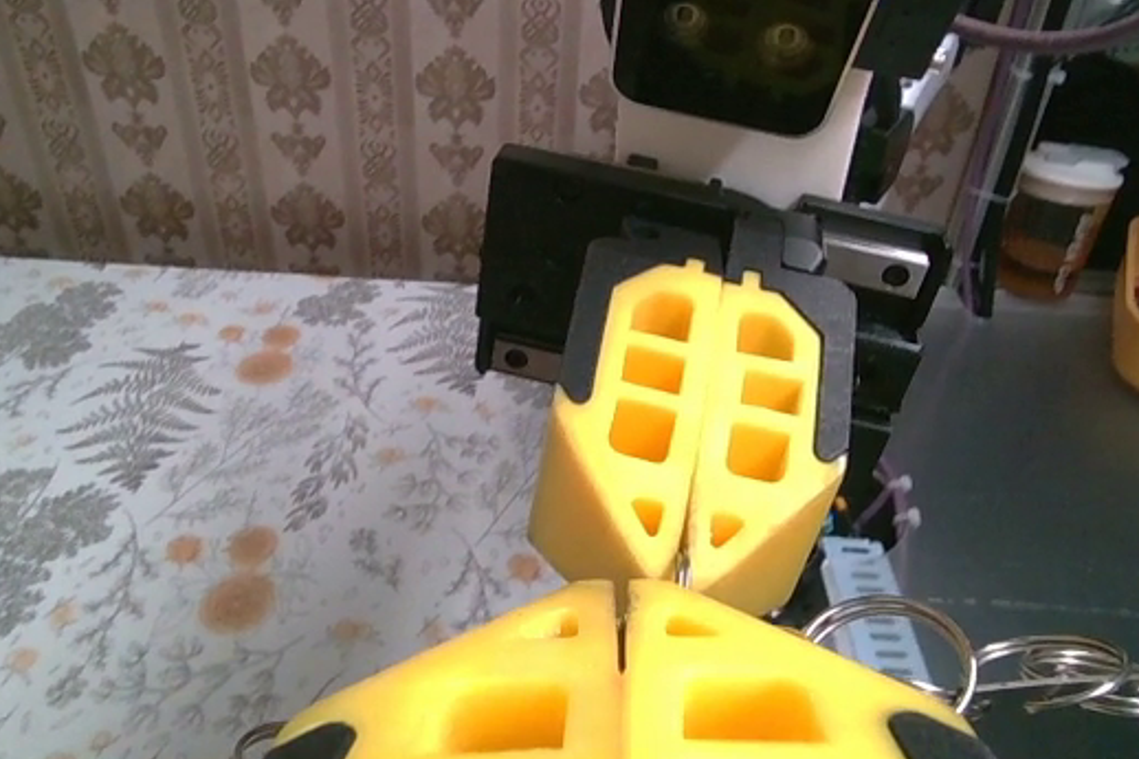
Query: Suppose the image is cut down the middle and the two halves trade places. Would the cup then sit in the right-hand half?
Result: no
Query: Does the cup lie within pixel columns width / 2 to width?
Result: yes
